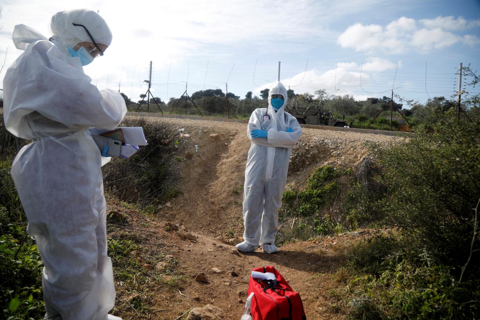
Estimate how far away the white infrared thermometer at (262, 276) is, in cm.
247.3
